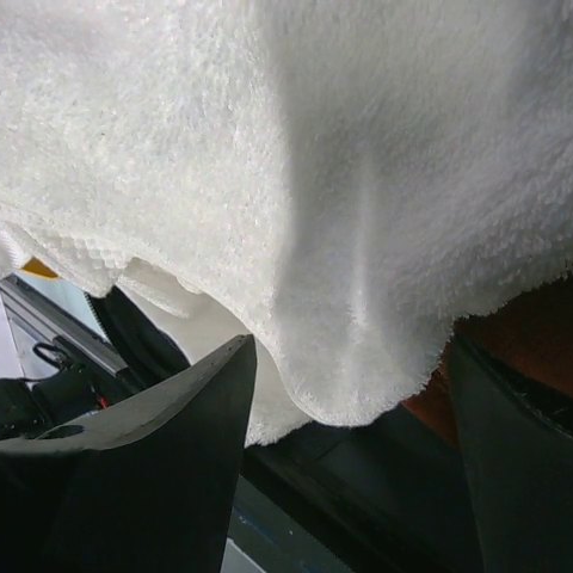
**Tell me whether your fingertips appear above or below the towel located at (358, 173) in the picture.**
below

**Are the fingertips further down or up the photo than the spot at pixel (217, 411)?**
up

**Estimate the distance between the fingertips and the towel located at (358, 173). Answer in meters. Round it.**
0.06 meters

